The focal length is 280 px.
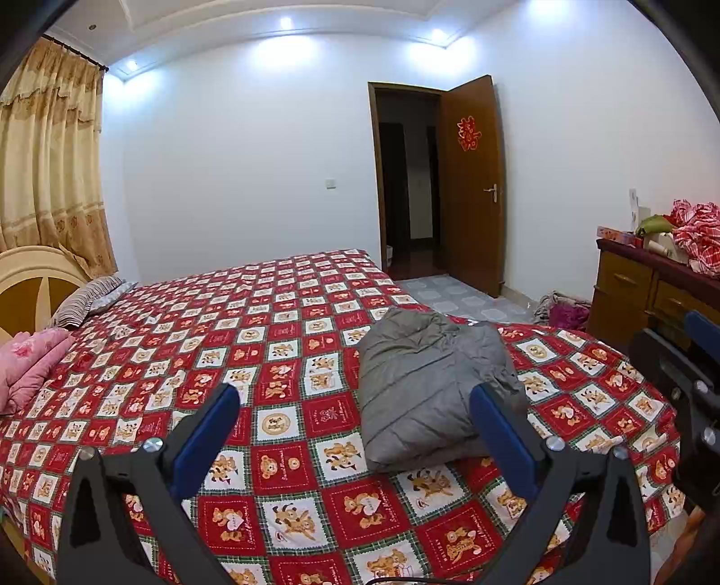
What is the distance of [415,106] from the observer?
99.28 inches

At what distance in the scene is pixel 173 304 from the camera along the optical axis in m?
1.05

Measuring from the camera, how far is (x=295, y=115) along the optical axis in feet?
6.64

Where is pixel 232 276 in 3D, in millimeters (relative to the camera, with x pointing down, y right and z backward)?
(-162, -616, -1330)

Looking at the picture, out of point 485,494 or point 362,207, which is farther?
point 362,207

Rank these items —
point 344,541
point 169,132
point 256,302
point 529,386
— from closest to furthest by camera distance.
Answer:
1. point 344,541
2. point 529,386
3. point 256,302
4. point 169,132

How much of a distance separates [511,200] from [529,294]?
0.82 meters

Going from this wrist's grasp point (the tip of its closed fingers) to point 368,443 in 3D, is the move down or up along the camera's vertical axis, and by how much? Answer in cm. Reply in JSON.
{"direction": "down", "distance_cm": 13.3}

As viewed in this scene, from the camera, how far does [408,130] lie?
9.400 ft

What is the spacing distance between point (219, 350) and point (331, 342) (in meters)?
0.30

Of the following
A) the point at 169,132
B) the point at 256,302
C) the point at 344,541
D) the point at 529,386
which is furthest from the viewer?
the point at 169,132

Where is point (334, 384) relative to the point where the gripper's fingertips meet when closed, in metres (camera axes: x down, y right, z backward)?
(0.110, -0.034, -0.374)

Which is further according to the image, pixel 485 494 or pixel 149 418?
pixel 149 418

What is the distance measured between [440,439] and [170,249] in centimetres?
266.3

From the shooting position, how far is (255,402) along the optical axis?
465 mm

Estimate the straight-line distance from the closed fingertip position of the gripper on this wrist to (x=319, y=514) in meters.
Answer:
0.26

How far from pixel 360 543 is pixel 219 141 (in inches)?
106.48

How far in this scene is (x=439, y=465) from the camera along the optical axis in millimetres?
313

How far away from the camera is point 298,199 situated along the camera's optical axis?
2325mm

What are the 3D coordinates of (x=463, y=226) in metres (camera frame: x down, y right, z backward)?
(-0.832, 1.145, -2.603)

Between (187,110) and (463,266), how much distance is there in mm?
3200

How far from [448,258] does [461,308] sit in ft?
3.56

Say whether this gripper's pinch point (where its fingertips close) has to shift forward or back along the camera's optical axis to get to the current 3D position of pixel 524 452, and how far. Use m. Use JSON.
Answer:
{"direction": "back", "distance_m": 0.061}

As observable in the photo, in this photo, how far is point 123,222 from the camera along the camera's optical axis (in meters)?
1.80

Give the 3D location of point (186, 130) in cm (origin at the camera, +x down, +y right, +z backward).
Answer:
(-159.9, -150.1, -177.8)

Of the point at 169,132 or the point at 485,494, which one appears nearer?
the point at 485,494

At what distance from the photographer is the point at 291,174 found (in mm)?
2226
